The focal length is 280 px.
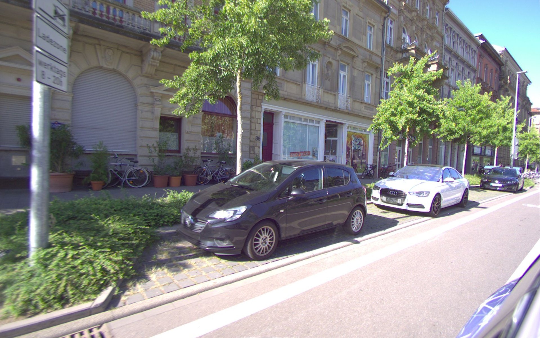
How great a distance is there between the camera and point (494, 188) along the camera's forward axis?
680 inches

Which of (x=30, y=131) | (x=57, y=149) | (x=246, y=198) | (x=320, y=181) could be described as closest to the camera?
(x=246, y=198)

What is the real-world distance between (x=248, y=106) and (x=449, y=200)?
8.76 m

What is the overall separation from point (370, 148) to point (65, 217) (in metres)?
19.7

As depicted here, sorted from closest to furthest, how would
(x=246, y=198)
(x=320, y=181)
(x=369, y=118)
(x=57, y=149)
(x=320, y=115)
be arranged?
(x=246, y=198), (x=320, y=181), (x=57, y=149), (x=320, y=115), (x=369, y=118)

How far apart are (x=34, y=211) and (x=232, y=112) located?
10050 mm

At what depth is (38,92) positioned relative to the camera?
27.3ft

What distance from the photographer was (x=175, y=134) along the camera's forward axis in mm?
11565

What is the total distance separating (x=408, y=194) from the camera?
7933 mm

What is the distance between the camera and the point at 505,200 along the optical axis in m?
12.2

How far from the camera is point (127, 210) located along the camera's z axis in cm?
516

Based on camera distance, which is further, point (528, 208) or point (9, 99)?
point (528, 208)

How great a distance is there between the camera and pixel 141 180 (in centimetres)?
1015

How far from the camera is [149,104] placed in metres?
10.3

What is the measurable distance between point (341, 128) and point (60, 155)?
606 inches

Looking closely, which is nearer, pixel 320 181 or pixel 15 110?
pixel 320 181

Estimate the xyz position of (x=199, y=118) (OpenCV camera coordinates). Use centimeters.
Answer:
(-277, -189, 1162)

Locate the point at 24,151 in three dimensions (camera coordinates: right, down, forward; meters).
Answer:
(-7.25, -0.41, 8.38)

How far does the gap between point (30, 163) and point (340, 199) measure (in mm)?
9118

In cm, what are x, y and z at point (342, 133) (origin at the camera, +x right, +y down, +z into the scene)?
(509, -203, 1856)

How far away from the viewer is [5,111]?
26.7 ft

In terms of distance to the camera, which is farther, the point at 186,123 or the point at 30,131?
the point at 186,123

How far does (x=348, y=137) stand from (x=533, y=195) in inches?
392
